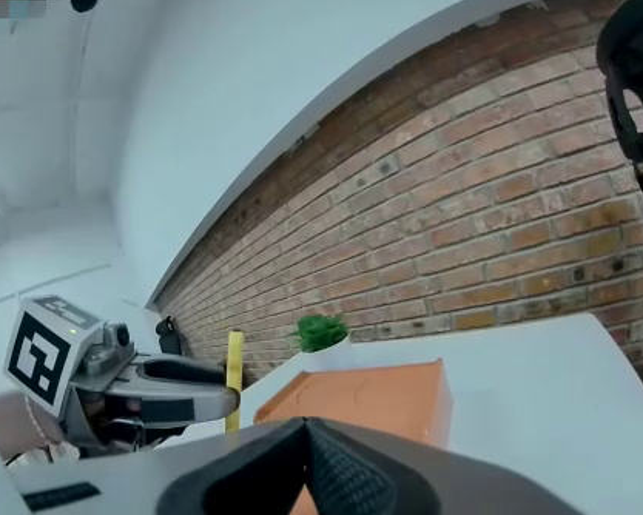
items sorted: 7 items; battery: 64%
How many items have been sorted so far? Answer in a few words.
7 items
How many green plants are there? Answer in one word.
One
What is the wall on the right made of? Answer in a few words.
Exposed bricks
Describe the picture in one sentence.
A robot gripper holds a thin yellow object near an orange box and a small potted plant on a white table, with a brick wall behind.
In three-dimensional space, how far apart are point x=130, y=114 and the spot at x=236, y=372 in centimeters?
247.0 cm.
